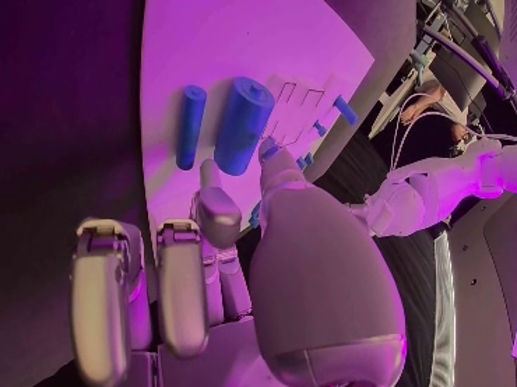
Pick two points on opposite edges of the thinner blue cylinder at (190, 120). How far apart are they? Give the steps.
True size ≈ 4.8 cm
Opposite edges: (182, 168), (196, 86)
Size in pixels = √((196 − 182)² + (168 − 86)²) = 83 px
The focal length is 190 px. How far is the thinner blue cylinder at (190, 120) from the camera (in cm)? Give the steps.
Distance from the camera = focal length × true size ÷ size in pixels = 190 × 4.8 ÷ 83 = 11.0 cm
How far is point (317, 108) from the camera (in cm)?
23.6
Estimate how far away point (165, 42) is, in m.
0.073
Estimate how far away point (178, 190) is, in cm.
16.8
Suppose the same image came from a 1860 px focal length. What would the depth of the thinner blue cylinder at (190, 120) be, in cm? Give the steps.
Distance from the camera = focal length × true size ÷ size in pixels = 1860 × 4.8 ÷ 83 = 107.6 cm
